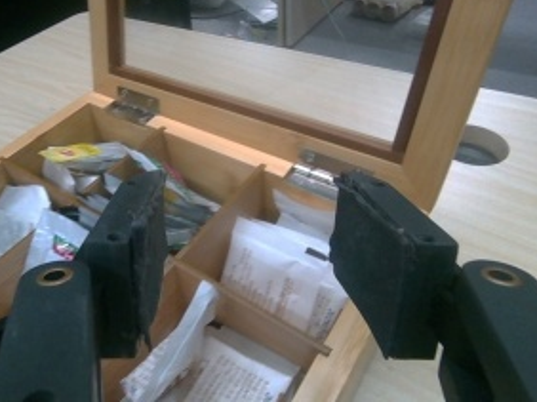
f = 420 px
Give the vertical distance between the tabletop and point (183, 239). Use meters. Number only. 0.077
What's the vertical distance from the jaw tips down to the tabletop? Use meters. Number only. 0.138
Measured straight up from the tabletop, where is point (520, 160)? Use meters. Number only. 0.000
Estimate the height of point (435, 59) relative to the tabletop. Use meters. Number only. 0.133
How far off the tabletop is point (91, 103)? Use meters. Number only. 0.073
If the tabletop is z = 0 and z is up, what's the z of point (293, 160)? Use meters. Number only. 0.076
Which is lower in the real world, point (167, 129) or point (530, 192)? point (530, 192)
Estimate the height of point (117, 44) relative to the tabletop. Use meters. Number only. 0.105
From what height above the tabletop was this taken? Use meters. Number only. 0.221
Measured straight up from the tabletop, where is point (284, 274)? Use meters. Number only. 0.055
